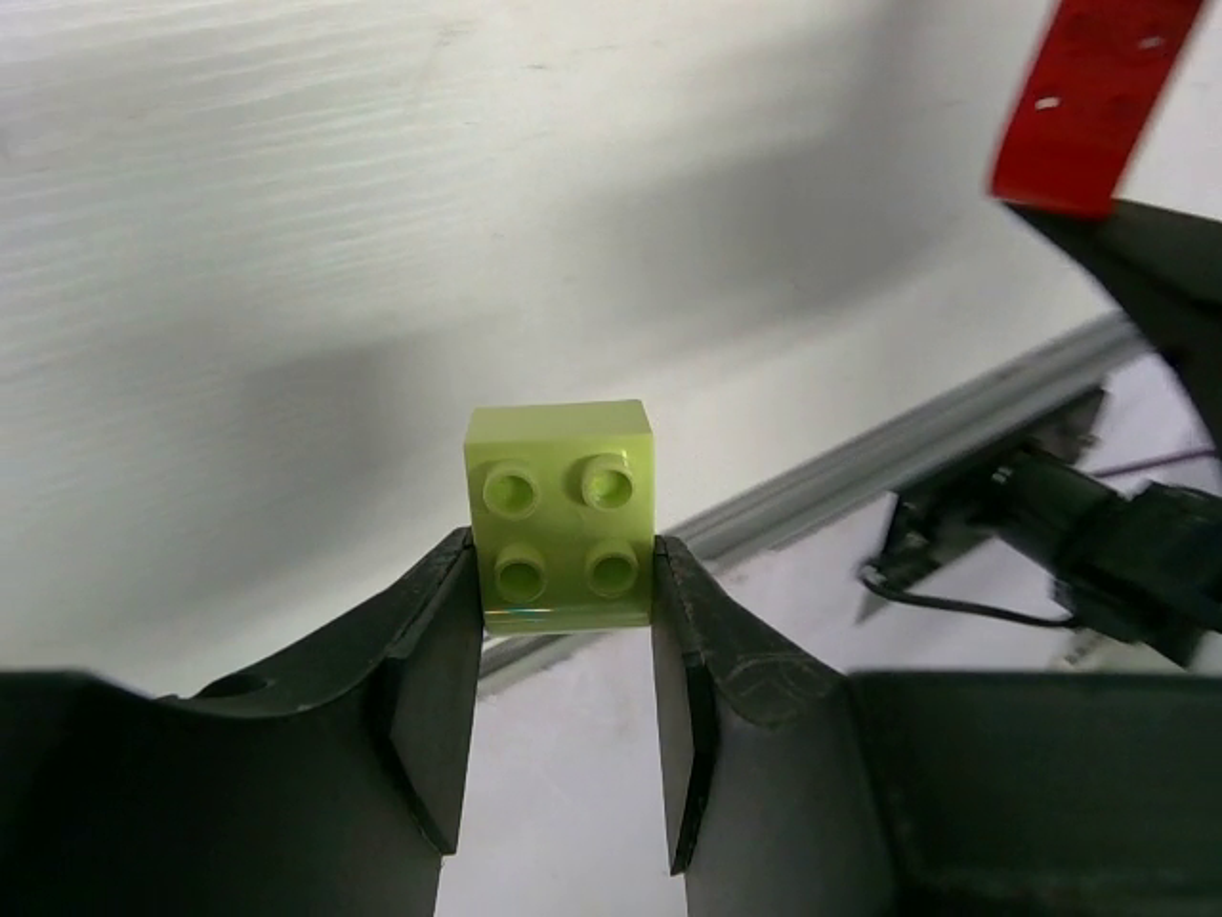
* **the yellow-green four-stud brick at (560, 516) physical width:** 3 cm
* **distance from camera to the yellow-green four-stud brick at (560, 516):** 13 cm
